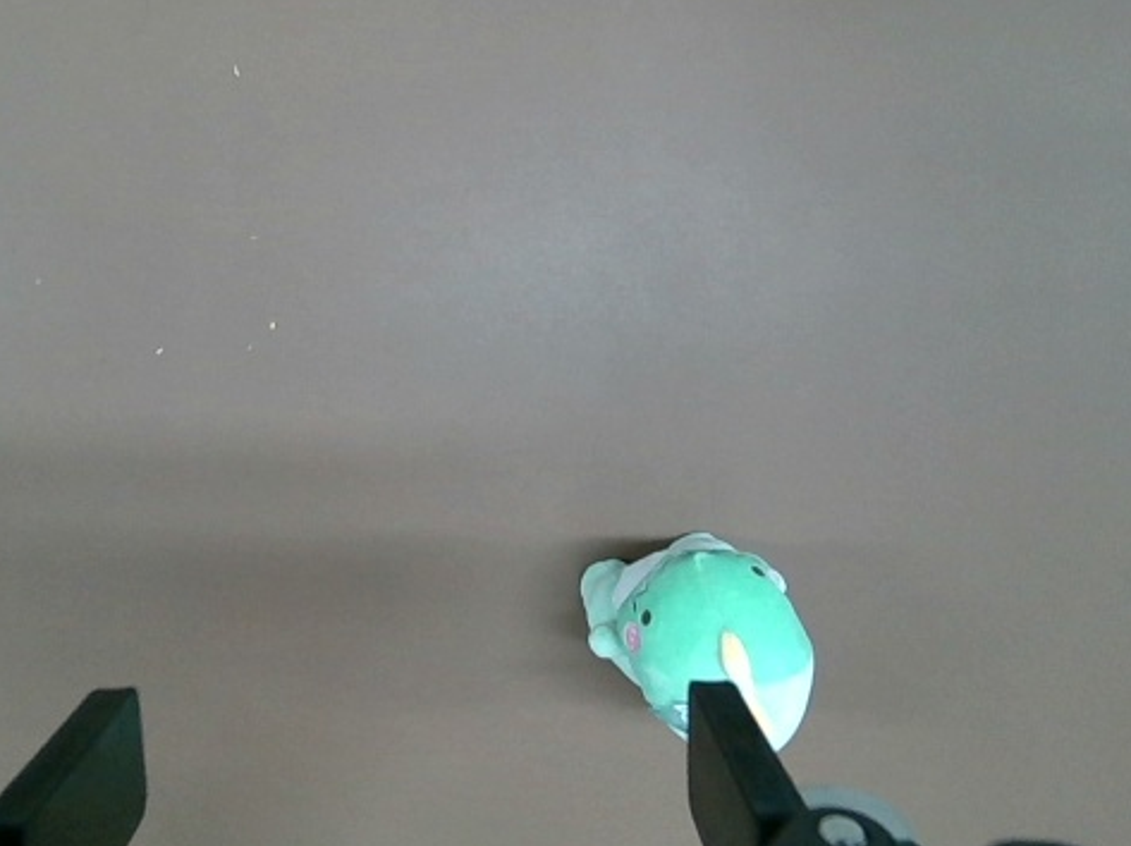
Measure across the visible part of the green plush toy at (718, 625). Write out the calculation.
Actual span ≈ 10.0 cm
Endpoints: (644, 697), (774, 572)
Span in the image = √((774 - 644)² + (697 - 572)²) = 180 px
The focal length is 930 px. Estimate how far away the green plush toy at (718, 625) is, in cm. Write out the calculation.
Depth = focal length × actual span / span in the image = 930 × 10.0 / 180 = 51.7 cm
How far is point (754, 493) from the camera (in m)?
0.661
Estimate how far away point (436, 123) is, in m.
0.646
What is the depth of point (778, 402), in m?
0.658
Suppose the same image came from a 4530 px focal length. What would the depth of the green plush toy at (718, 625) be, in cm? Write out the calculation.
Depth = focal length × actual span / span in the image = 4530 × 10.0 / 180 = 251.7 cm
